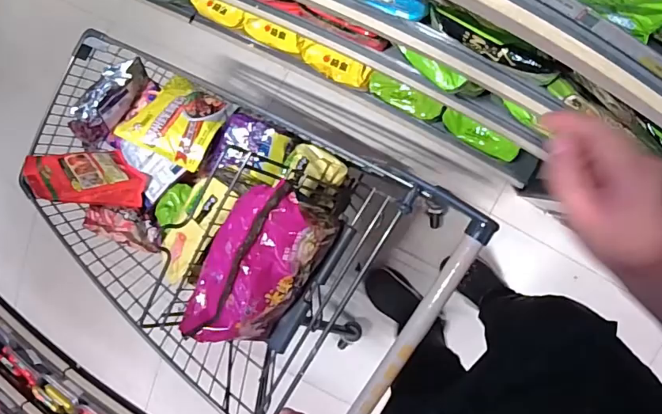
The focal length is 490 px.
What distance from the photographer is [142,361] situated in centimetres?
159.2

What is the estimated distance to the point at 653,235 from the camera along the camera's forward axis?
0.307 m

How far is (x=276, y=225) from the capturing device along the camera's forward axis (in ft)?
2.219

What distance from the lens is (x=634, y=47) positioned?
0.342m

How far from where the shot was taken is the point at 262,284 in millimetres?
697

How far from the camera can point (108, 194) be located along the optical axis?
901mm
